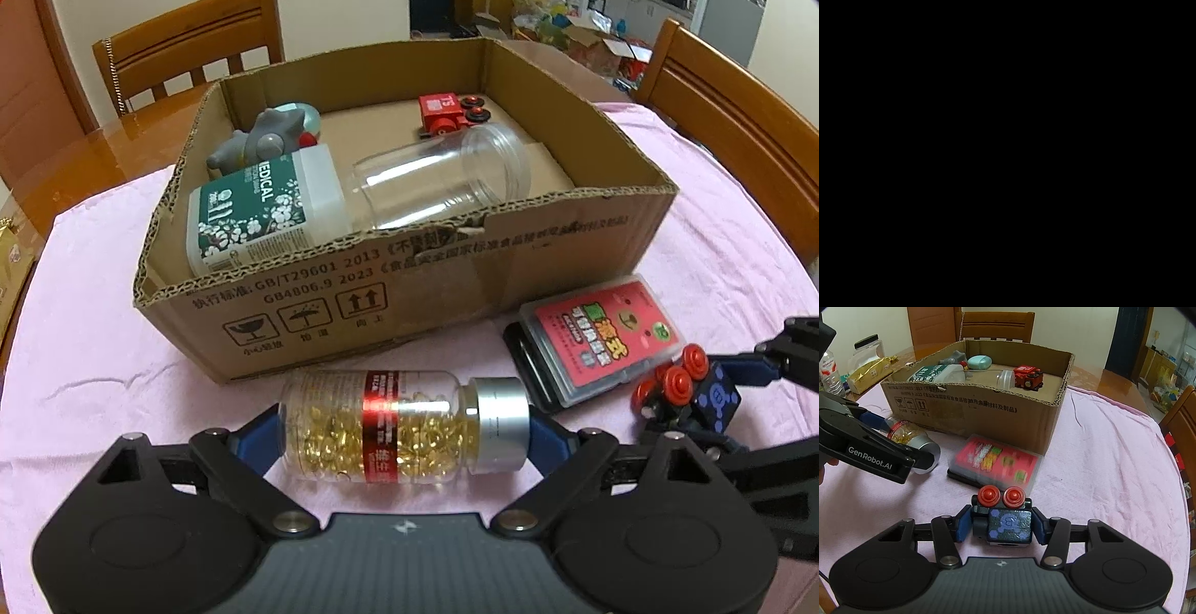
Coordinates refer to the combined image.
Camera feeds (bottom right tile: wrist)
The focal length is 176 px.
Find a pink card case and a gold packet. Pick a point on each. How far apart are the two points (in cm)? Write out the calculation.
Pink card case: at (998, 462), depth ≈ 17.4 cm
Gold packet: at (868, 372), depth ≈ 32.0 cm
Difference across the image ≈ 45.1 cm
Depth difference = 32.0 - 17.4 = 14.6 cm
Total distance = sqrt(difference across the image^2 + depth difference^2) = sqrt(45.1^2 + 14.6^2) = 47.4 cm
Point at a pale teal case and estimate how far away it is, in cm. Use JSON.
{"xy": [979, 361], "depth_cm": 31.0}
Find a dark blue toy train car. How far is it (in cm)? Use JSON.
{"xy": [1007, 525], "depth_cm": 12.1}
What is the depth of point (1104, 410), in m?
0.274
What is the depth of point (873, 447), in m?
0.095
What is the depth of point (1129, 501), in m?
0.166
